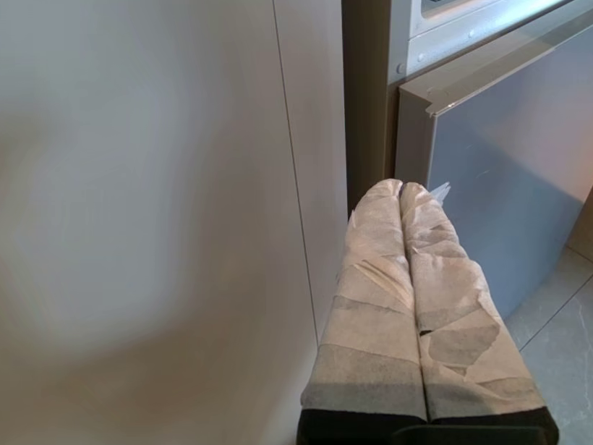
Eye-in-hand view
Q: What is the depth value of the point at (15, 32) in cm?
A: 26.8 cm
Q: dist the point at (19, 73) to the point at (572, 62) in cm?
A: 56.1 cm
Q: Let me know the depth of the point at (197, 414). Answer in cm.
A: 60.0 cm
